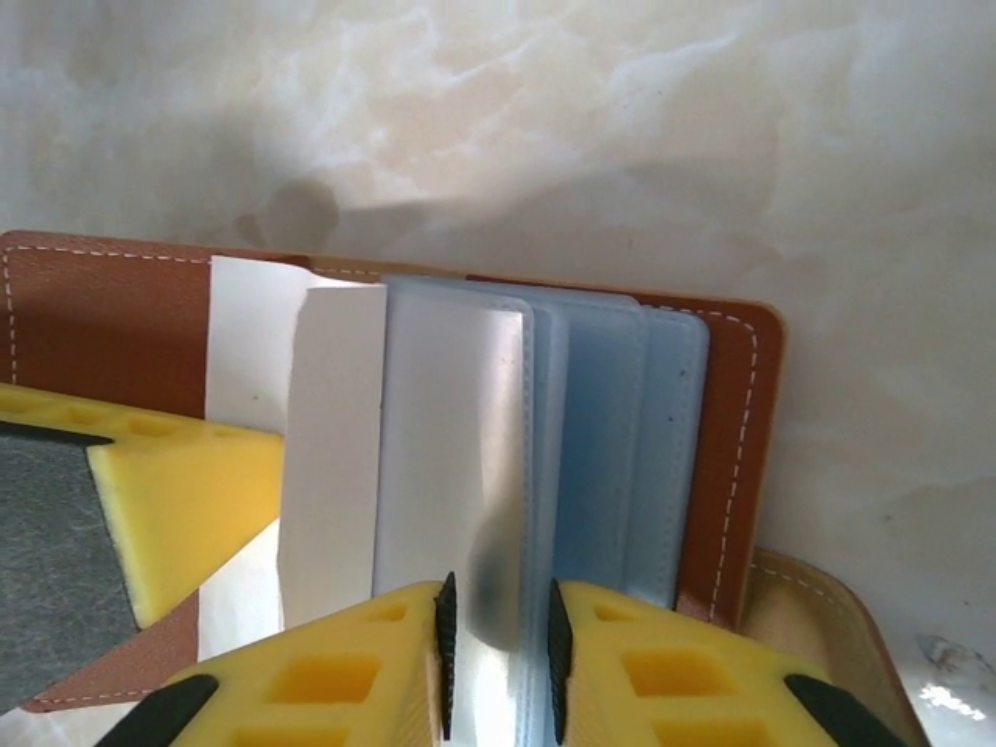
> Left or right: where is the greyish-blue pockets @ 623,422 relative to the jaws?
right
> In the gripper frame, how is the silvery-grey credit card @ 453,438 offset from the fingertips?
0.8 cm to the left, 2.1 cm up and 1.6 cm forward
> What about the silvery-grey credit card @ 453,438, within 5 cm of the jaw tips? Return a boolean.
true
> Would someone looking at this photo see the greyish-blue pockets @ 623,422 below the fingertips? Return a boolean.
false
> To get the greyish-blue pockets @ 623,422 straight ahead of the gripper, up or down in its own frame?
up
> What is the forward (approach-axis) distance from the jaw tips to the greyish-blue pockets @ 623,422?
1.6 cm
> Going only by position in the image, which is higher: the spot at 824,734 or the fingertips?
the fingertips
